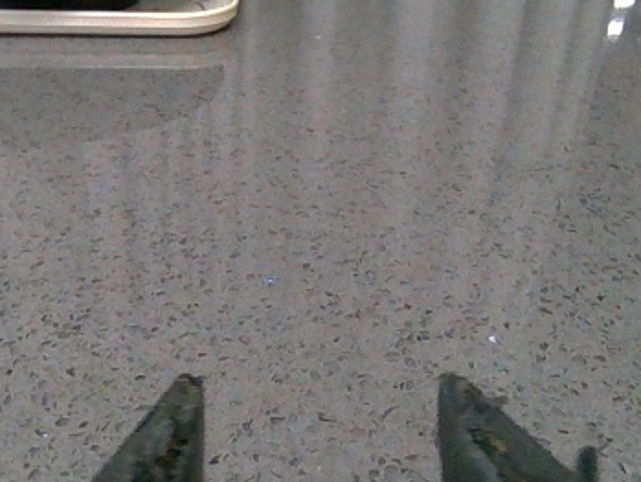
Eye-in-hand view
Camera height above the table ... 0.123 m
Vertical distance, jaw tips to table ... 0.051 m
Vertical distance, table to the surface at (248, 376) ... 0.000 m
